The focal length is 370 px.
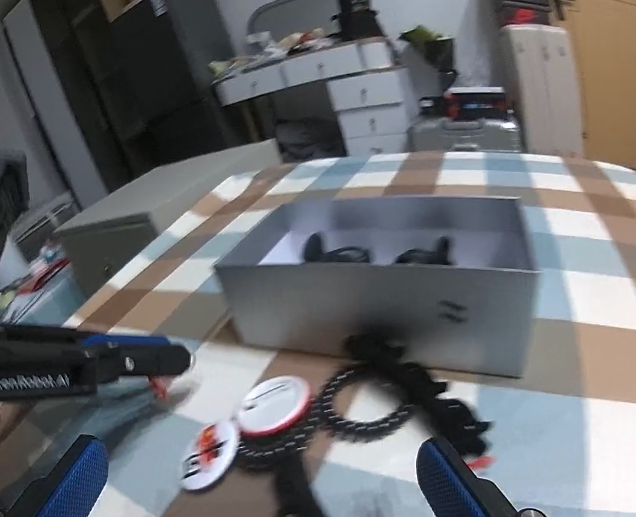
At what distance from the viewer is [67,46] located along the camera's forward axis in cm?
197.9

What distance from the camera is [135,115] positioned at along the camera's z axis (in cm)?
217.5

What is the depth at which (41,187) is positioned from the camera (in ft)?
8.69

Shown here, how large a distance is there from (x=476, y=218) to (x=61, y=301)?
0.92m

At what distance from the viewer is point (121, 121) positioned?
2.24 meters

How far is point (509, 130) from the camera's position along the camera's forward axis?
4.114 ft

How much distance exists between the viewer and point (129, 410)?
210 millimetres

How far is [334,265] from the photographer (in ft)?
0.61

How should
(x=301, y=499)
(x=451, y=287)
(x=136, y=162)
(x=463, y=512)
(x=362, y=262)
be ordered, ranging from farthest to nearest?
(x=136, y=162)
(x=362, y=262)
(x=451, y=287)
(x=301, y=499)
(x=463, y=512)

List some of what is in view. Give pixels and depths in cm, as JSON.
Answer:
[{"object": "badges", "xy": [275, 407], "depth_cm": 17.3}]

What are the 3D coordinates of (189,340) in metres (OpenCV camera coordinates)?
(-0.098, 0.062, 0.268)

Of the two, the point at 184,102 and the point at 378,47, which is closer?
the point at 378,47

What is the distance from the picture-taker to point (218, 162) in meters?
0.69

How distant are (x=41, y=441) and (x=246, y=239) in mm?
218

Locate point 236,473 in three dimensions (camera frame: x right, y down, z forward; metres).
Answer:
(-0.038, 0.105, 0.157)

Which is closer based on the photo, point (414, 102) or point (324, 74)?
point (324, 74)

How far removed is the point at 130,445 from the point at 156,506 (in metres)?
0.05

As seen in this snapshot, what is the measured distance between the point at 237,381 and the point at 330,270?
0.09m
